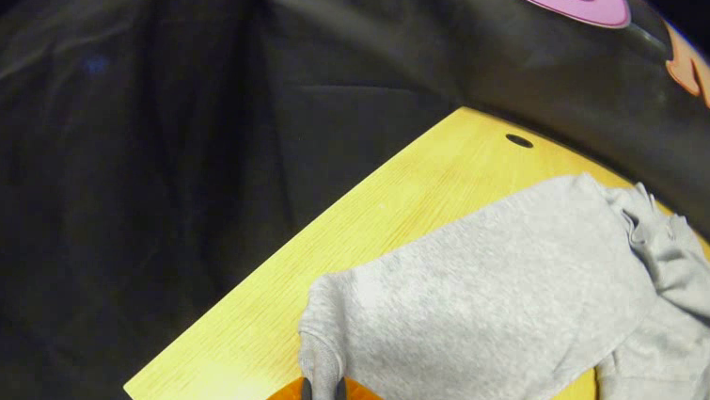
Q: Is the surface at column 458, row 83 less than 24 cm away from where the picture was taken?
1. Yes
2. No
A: 2. No
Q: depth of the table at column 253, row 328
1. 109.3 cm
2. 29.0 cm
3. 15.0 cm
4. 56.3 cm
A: 3. 15.0 cm
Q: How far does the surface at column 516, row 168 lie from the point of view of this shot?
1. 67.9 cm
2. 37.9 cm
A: 2. 37.9 cm
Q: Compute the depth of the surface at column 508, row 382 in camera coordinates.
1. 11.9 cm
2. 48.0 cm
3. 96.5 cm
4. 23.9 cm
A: 1. 11.9 cm
